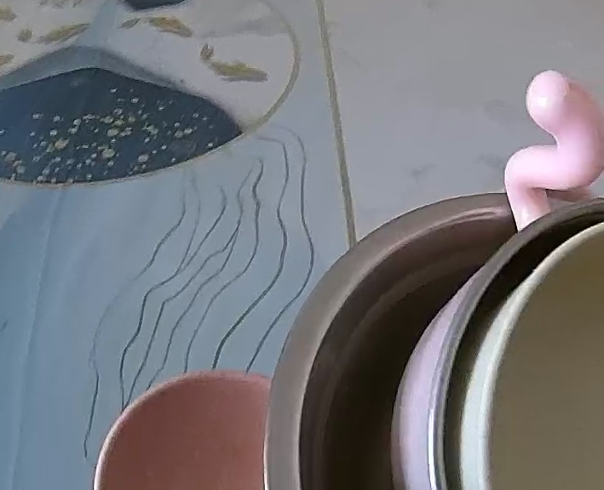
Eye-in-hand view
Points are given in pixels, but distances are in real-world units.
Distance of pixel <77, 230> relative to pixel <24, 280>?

about 0.036 m

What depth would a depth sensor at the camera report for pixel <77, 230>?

about 0.295 m

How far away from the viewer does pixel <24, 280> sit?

about 0.274 m

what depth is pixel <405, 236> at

about 0.175 m

